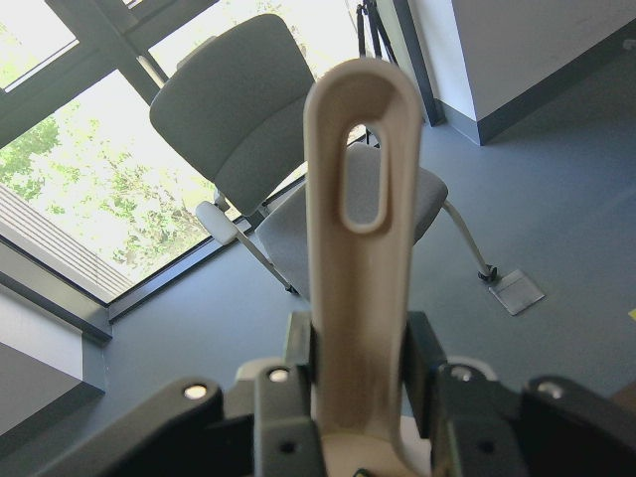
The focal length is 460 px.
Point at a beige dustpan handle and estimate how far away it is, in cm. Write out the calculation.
Location: (359, 260)
Opposite edges: (309, 248), (409, 253)
Size in pixels = √((409 − 309)² + (253 − 248)²) = 100 px
Physical size ≈ 2.9 cm
Depth = focal length × physical size / size in pixels = 460 × 2.9 / 100 = 13.3 cm
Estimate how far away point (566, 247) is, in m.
1.42
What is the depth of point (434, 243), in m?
1.66
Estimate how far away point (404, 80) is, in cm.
11.5
